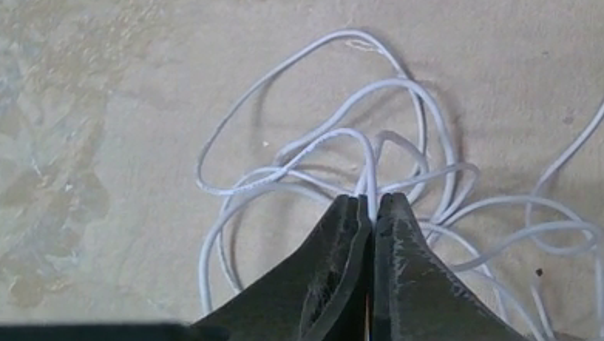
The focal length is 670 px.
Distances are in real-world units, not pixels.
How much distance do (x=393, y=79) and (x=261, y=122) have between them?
0.051 metres

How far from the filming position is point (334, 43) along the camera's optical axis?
22.9 centimetres

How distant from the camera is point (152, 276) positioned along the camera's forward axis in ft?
0.840

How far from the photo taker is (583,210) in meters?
0.198

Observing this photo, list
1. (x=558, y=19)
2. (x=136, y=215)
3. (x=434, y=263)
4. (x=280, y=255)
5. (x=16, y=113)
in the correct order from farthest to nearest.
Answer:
1. (x=16, y=113)
2. (x=136, y=215)
3. (x=280, y=255)
4. (x=558, y=19)
5. (x=434, y=263)

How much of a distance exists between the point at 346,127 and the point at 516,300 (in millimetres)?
79

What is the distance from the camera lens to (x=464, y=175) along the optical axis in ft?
0.696

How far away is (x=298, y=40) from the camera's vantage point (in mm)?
234

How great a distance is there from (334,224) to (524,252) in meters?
0.106

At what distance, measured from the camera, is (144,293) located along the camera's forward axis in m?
0.257

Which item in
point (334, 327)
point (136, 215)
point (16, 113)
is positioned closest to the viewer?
point (334, 327)

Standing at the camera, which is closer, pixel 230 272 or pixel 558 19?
pixel 558 19

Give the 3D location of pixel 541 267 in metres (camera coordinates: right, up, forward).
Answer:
(0.075, -0.031, 0.203)

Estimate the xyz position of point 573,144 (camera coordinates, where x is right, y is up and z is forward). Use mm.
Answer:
(85, 8, 197)

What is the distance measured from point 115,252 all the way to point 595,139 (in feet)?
0.576

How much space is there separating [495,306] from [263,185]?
3.48 inches

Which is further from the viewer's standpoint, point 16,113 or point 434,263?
point 16,113

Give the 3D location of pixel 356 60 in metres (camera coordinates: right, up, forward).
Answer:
(0.019, 0.038, 0.226)

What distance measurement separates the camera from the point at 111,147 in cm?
26.3

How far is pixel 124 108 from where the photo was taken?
261mm

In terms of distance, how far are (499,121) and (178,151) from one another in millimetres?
117

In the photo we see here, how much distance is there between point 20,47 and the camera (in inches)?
11.02

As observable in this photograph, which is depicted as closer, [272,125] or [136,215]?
[272,125]
